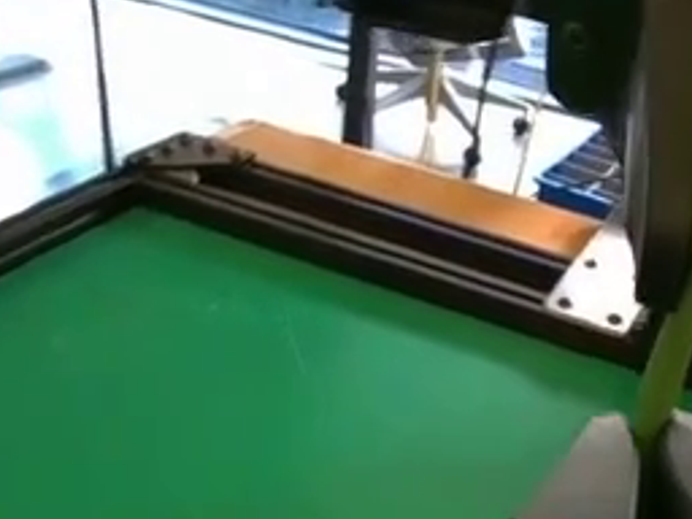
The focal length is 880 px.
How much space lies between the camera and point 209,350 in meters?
0.482

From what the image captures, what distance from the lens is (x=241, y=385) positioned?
0.457 metres

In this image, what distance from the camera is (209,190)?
614 mm

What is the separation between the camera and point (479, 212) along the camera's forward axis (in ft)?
2.018

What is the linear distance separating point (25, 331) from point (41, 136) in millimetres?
2628

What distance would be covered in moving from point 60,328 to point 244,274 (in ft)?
0.347

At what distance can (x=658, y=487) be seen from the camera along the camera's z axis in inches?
3.17

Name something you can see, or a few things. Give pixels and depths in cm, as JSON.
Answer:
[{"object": "green flower stem", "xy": [690, 298], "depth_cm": 10.5}]

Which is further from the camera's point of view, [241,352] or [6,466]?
[241,352]

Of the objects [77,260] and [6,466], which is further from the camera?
[77,260]

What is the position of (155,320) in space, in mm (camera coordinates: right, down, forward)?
(-98, 33, 505)

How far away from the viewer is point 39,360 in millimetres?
470

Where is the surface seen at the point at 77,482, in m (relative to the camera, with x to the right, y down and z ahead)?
(-0.108, 0.094, 0.396)

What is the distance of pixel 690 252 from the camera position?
4.26 inches

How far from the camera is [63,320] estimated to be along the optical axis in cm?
50.2

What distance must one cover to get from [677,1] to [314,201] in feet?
1.692

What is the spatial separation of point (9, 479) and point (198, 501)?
76 millimetres

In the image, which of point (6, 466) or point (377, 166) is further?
point (377, 166)
